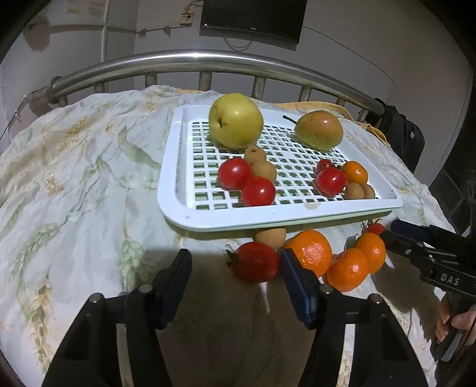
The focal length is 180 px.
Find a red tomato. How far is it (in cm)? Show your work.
Location: (255, 265)
Edge pixels: (251, 241), (254, 283)
Apparent size = sqrt((254 - 251)^2 + (283 - 241)^2) = 42 px
Real size: about 2.8 cm
Distance from the camera = focal length * real size / apparent size = 180 * 2.8 / 42 = 12.0 cm
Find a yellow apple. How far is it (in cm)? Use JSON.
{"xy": [235, 120], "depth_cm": 18.3}
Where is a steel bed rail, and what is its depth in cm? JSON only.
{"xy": [208, 61], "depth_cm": 32.1}
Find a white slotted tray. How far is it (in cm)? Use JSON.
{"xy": [208, 218], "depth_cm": 11.7}
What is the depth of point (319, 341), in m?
0.045
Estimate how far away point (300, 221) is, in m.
0.132
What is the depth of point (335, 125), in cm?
23.7
